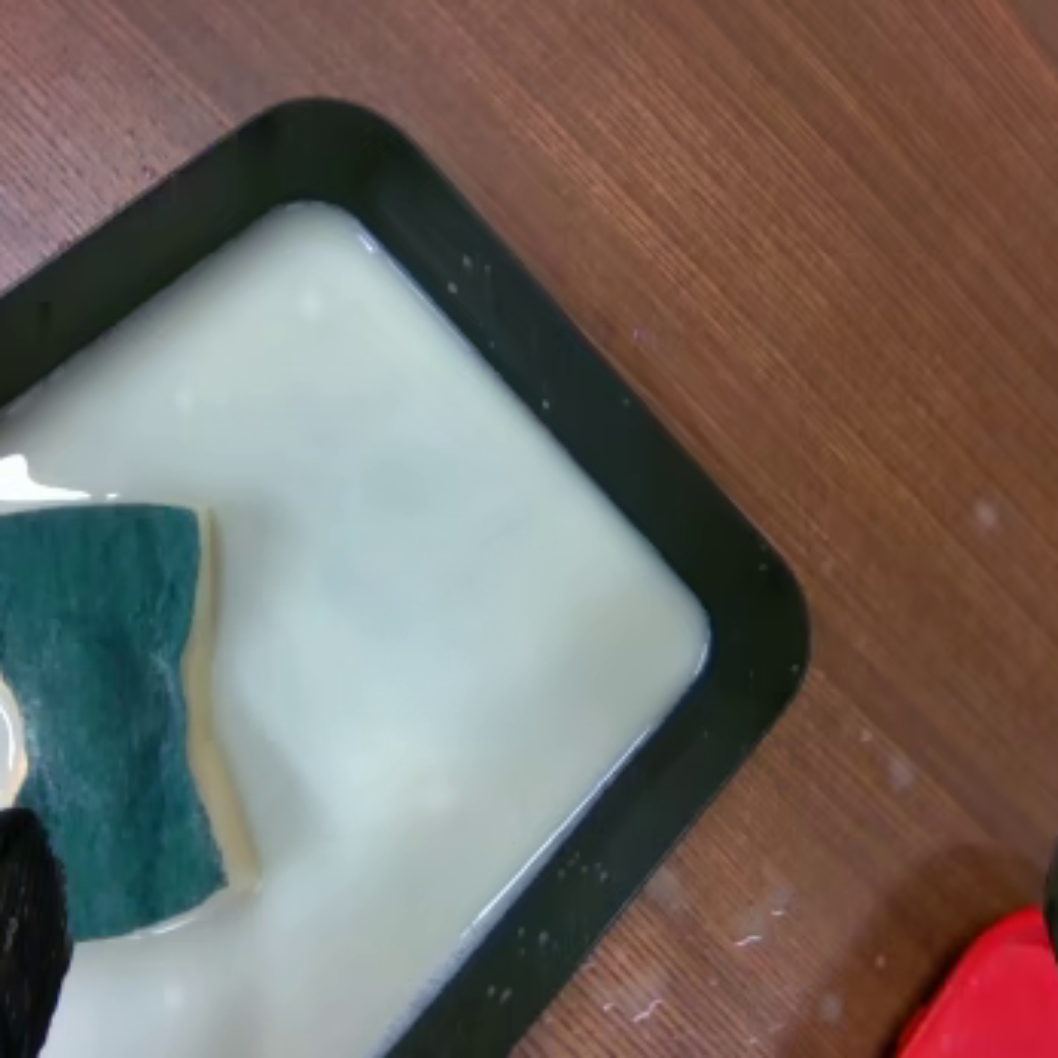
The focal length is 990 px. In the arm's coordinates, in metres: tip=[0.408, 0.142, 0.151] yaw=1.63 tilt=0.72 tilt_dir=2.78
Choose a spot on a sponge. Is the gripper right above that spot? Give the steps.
Sponge: at (83, 574)
Where the gripper would land: (336, 765)
Error right in the image ≈ -0.057 m
Error up in the image ≈ 0.040 m
Image right, in the arm's axes = (cos(yaw), sin(yaw)) = (cos(1.63), sin(1.63)) = (-0.059, 0.998)
Image up, in the arm's axes = (-sin(yaw), cos(yaw)) = (-0.998, -0.059)
Move = error right × image right + error up × image up = -0.057 × (-0.059, 0.998) + 0.040 × (-0.998, -0.059) = (-0.037, -0.059) m
New position = tip + move = (0.408, 0.142) + (-0.037, -0.059) = (0.371, 0.083) m
Length of the move = √((-0.037)² + (-0.059)²) = 0.070 m
Lined up (within 0.02 m)? 0.070 ≥ 0.02, so no
